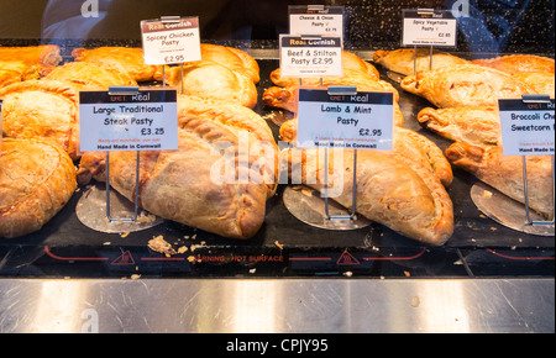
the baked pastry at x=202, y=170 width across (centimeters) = 12.6
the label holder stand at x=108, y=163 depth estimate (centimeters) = 69.0
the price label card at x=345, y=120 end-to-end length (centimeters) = 8.7
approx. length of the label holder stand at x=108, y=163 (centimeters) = 12.1
